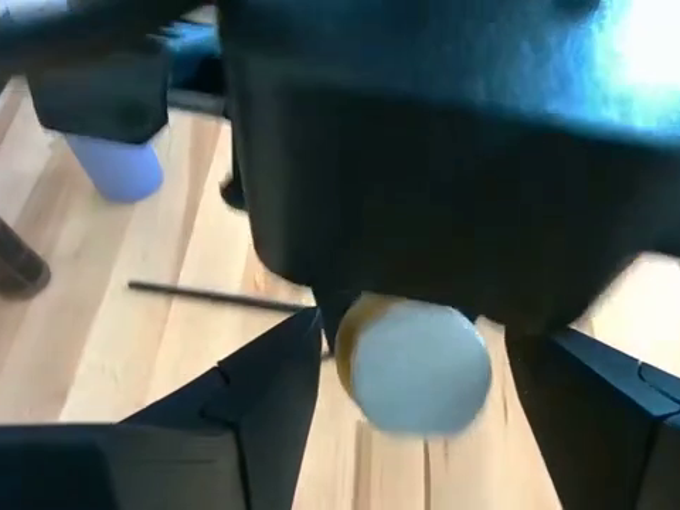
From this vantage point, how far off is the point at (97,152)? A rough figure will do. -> 0.32 m
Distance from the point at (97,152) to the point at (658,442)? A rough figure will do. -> 0.34 m
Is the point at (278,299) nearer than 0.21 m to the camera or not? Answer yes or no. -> no
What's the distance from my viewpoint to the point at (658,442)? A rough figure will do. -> 0.06 m
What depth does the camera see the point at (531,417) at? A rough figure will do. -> 0.10 m
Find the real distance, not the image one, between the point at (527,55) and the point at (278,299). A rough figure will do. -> 0.30 m
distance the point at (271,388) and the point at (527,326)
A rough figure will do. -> 0.04 m
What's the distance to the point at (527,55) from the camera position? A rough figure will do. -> 0.04 m
